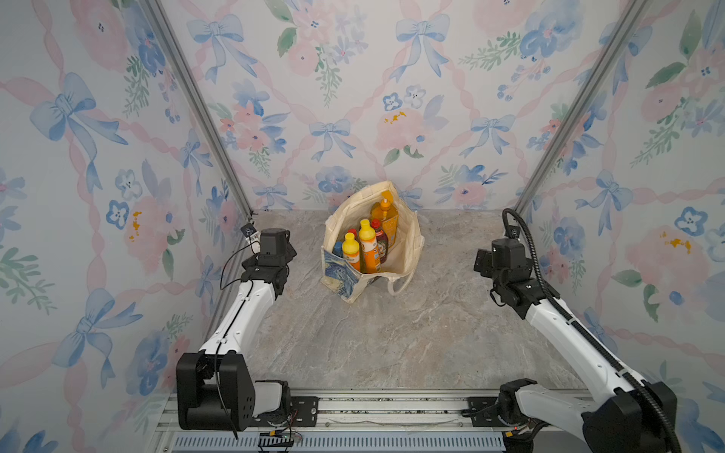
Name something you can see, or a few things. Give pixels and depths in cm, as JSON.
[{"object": "orange pump soap bottle", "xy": [387, 214], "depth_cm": 100.0}]
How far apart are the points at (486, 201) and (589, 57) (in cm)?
56.7
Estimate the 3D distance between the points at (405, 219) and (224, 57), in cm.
72.8
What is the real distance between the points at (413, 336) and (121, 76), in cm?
99.7
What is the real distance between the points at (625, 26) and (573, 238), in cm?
58.6
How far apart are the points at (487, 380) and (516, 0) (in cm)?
102.0
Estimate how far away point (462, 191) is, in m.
1.204
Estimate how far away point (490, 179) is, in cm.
115.7
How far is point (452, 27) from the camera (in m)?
0.768
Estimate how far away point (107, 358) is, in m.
0.587
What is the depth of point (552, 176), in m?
1.058
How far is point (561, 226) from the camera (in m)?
1.004
